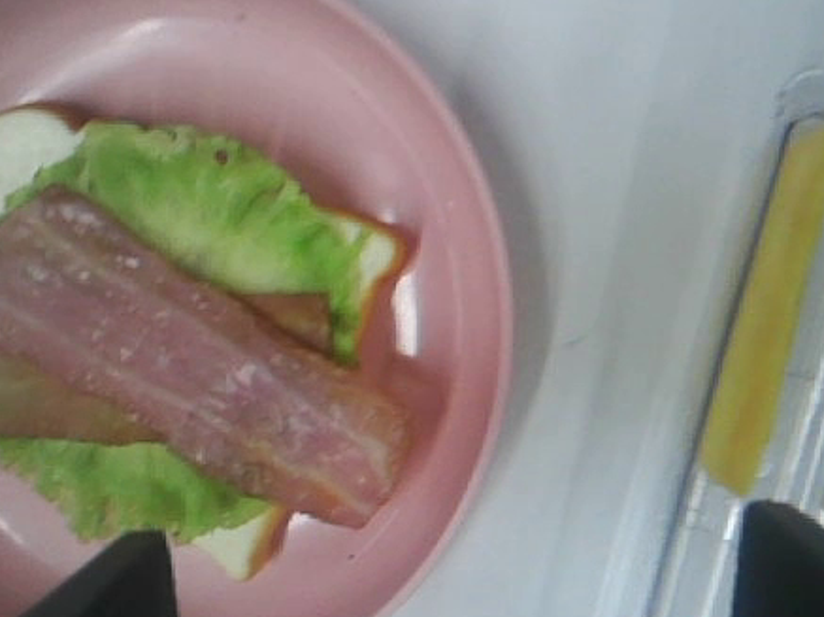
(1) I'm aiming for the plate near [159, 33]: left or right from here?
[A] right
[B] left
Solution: [B]
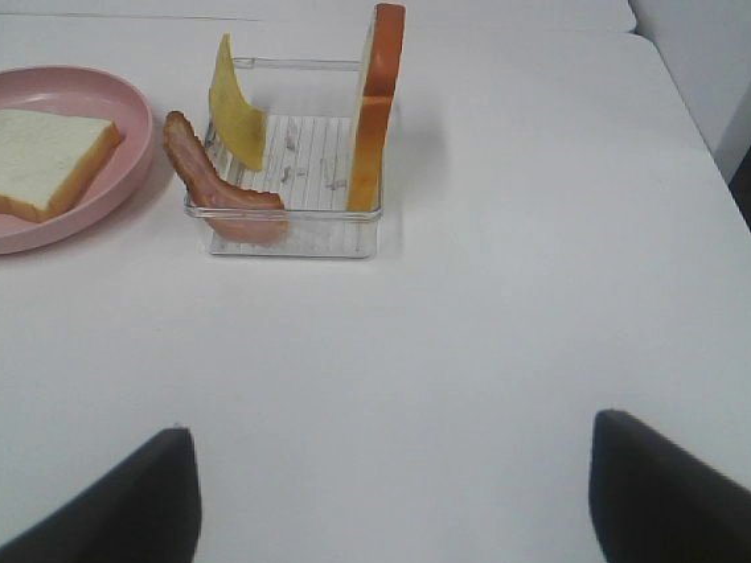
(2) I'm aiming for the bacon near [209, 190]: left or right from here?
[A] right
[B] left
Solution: [B]
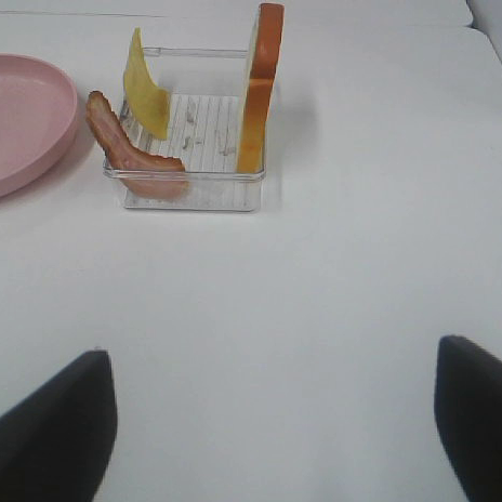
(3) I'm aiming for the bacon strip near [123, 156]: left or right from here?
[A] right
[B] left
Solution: [B]
